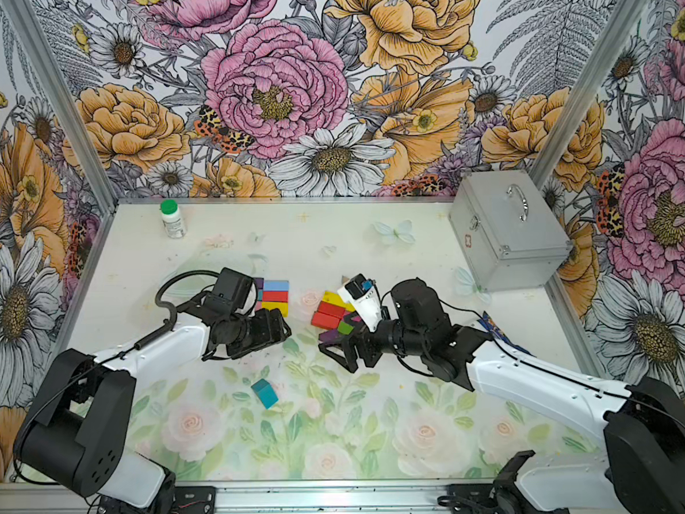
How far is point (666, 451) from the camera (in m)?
0.458
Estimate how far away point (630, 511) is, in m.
0.462
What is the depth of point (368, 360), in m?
0.726
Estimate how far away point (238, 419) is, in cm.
85.9
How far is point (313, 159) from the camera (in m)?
1.175
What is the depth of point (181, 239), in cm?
114.9
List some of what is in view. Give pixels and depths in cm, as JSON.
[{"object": "white bottle green cap", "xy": [174, 225], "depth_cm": 110.8}]
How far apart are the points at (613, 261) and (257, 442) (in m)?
0.834
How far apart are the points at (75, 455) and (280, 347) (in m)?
0.546
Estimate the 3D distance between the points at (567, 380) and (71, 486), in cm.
55.1
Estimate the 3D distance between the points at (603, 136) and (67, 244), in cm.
126.7
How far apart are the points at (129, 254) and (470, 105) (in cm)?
92.4
